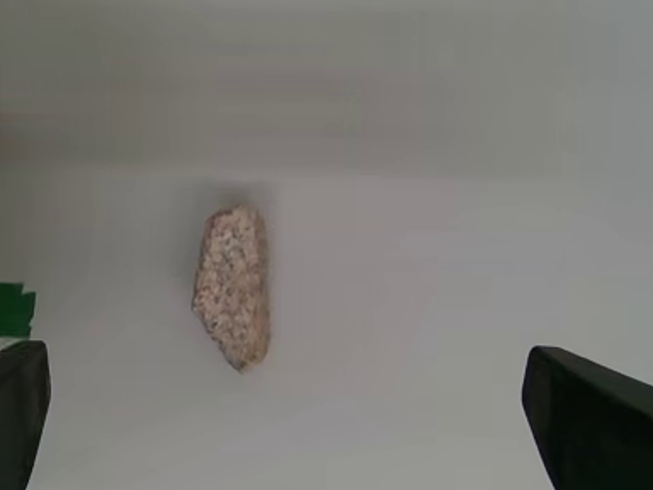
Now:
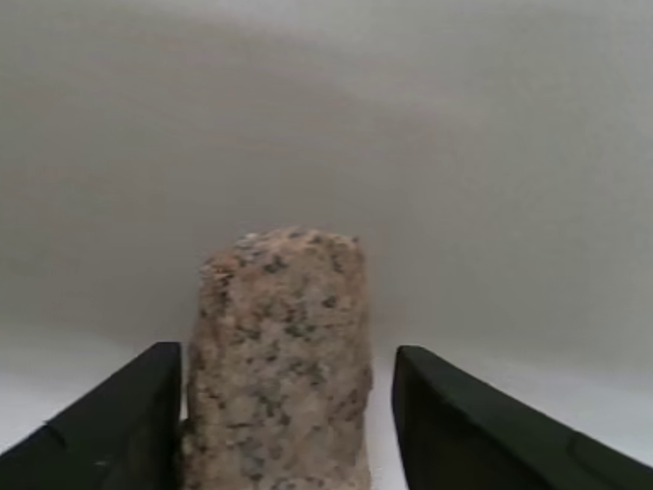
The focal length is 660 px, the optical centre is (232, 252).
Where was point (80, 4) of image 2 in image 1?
[140, 153]
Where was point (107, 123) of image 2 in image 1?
[157, 194]
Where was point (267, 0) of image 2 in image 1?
[210, 138]
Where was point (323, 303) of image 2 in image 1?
[245, 228]
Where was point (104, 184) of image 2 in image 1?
[160, 217]
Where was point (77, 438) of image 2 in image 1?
on the gripper
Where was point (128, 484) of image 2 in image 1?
on the gripper
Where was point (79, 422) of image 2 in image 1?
on the gripper
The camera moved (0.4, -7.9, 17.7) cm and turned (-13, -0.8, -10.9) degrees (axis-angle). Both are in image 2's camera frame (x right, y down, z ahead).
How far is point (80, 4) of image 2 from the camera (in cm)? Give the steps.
Match in image 1: (140, 153)
Lens distortion: small
Without the rotation = (140, 153) rotated by (13, 0.8, 10.9) degrees = (180, -23)
Disparity in x = 180 − 80 = 100 px
Pixels from centre = 180 − 232 = -52 px
Depth = (focal length × move right − pixels from centre × move ahead) / disparity = (660 × 0.4 − (-52) × 17.7) / 100 = (264 − (-920.4)) / 100 = 1184.4 / 100 = 11.8 cm
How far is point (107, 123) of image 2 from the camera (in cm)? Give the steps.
Match in image 1: (157, 194)
Lens distortion: small
Without the rotation = (157, 194) rotated by (13, 0.8, 10.9) degrees = (190, 25)
Disparity in y = 25 − 123 = -98 px
Pixels from centre = 25 − 252 = -227 px
Depth = (focal length × move down − pixels from centre × move ahead) / disparity = (660 × (-7.9) − (-227) × 17.7) / (-98) = (-5214 − (-4017.9)) / (-98) = -1196.1 / (-98) = 12.2 cm
